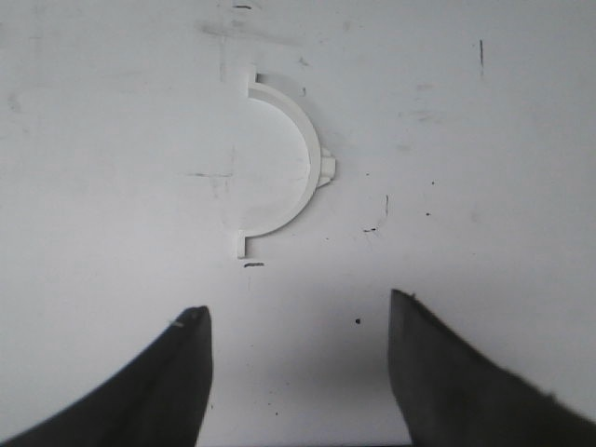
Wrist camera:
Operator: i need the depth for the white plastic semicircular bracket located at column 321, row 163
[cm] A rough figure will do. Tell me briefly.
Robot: 36 cm or so.
